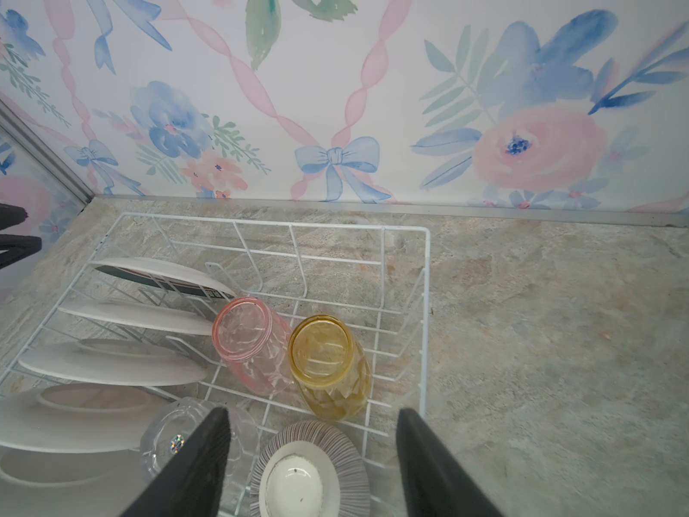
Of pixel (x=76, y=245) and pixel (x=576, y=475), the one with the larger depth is pixel (x=76, y=245).
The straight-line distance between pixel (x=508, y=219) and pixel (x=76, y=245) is 824 mm.
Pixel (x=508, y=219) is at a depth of 451 mm.
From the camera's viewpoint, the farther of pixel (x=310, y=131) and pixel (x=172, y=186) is pixel (x=172, y=186).
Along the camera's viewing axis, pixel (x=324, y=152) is 476 mm out.
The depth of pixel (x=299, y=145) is 474 mm.
